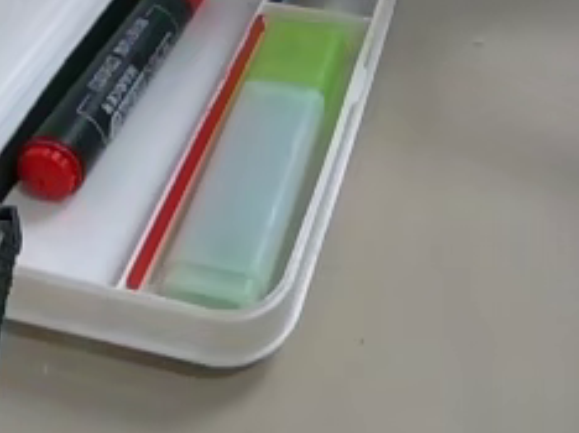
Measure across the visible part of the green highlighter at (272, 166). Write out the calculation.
Real span ≈ 2.7 cm
Edge pixels: (215, 145), (308, 180)
Apparent span = √((308 - 215)² + (180 - 145)²) = 99 px
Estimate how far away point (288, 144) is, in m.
0.259
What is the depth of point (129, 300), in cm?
21.8
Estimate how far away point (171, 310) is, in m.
0.217
